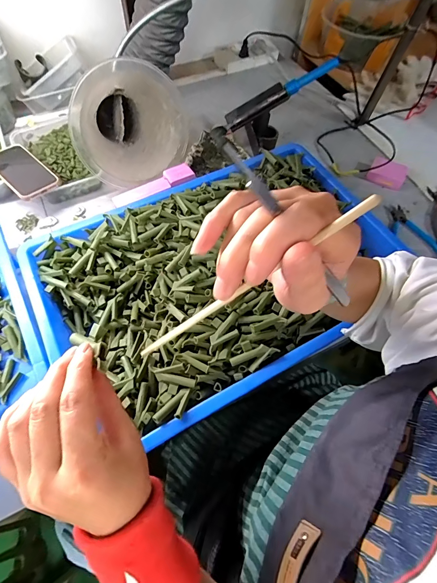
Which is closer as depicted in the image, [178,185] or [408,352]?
[408,352]

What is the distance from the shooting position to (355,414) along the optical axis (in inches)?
10.67

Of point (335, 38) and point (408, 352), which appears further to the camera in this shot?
point (335, 38)

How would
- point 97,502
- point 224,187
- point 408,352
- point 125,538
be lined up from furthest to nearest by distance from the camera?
point 224,187 → point 408,352 → point 125,538 → point 97,502

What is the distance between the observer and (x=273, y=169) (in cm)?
55.7

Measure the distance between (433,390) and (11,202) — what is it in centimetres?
76.7

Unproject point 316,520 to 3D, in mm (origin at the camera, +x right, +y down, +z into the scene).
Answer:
(75, 176, 234)

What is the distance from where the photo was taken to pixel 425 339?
0.961ft

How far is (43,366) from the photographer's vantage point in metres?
0.40

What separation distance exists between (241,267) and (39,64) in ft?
3.08

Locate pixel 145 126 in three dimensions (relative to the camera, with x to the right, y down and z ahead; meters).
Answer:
(-0.158, -0.355, 0.659)

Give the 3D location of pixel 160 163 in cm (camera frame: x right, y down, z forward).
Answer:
(-12.3, -27.5, 65.4)

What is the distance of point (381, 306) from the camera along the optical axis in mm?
342

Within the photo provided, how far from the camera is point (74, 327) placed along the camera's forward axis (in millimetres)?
481

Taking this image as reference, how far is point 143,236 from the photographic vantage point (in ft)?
1.59

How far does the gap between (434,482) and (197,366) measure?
0.26 metres

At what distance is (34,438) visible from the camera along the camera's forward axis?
19.0cm

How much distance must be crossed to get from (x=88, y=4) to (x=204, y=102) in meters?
0.38

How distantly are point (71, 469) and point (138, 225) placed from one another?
387 mm

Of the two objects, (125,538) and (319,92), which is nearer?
(125,538)

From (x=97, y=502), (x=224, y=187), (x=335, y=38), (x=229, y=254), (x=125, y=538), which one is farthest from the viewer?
(x=335, y=38)

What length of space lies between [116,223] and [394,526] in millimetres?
501

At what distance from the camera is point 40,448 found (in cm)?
19.0
